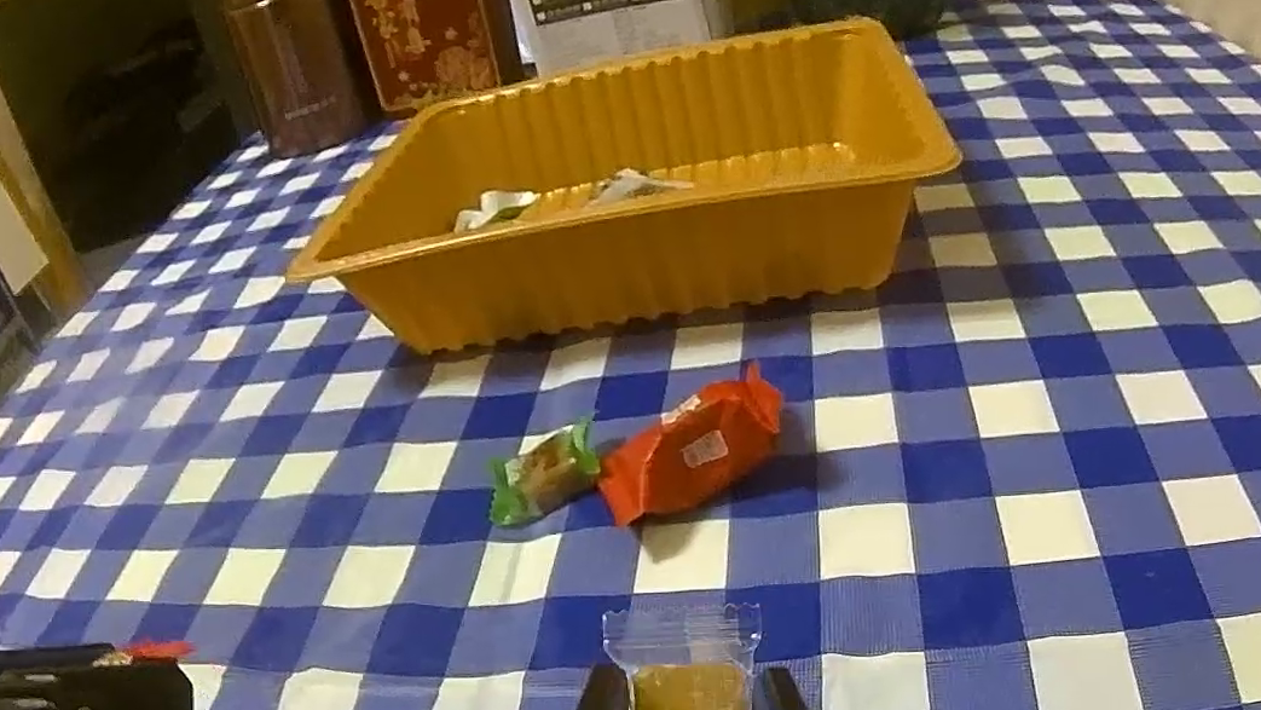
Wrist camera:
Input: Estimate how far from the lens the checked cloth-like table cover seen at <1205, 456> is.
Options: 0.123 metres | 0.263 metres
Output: 0.263 metres
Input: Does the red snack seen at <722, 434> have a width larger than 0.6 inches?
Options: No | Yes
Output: Yes
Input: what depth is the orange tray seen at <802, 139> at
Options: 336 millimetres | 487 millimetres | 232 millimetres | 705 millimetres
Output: 487 millimetres
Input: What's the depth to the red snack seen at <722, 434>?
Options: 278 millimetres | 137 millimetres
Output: 278 millimetres
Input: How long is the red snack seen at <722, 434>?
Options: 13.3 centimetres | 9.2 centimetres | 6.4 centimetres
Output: 6.4 centimetres
